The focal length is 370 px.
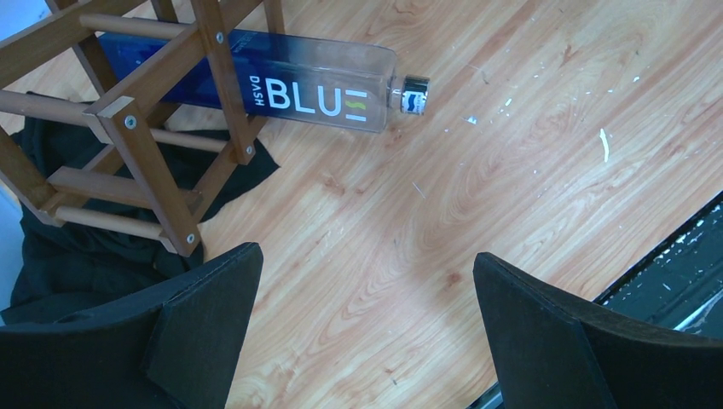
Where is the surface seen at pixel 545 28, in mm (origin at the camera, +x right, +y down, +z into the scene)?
(185, -188, 380)

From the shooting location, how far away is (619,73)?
14.62 inches

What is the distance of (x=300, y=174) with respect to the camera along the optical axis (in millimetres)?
427

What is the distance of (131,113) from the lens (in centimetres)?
19.9

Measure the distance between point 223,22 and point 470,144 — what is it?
0.26m

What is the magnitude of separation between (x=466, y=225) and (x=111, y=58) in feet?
1.22

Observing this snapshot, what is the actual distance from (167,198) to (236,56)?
0.483 feet

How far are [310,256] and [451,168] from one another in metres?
0.19

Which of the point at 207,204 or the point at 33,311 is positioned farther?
the point at 33,311

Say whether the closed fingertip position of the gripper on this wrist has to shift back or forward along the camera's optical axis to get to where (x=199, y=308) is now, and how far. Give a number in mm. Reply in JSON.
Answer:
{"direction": "back", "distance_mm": 54}

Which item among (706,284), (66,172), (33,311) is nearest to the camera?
(66,172)

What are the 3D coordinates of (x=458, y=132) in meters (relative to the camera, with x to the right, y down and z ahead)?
(0.098, -0.082, 0.398)

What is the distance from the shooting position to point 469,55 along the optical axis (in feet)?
1.29

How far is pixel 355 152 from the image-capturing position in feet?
1.37

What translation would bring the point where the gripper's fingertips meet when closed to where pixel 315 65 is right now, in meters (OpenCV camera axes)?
(-0.044, -0.140, 0.161)

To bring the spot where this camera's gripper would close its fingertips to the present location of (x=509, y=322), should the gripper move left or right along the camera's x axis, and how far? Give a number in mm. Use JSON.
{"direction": "right", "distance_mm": 44}

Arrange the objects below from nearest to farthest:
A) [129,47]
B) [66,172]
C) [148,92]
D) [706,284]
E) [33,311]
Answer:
[148,92]
[66,172]
[129,47]
[706,284]
[33,311]

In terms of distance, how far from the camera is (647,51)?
0.37 meters

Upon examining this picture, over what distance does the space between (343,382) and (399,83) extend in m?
0.34

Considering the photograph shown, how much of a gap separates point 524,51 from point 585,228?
19.7 cm

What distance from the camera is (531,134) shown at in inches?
15.23

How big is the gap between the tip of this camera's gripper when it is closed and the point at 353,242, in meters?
0.27

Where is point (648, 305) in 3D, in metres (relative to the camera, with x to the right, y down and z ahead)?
(0.290, 0.101, 0.376)

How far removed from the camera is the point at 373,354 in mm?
424

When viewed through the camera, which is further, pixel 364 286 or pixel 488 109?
pixel 364 286

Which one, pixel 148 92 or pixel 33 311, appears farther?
pixel 33 311

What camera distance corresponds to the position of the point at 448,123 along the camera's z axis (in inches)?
15.72
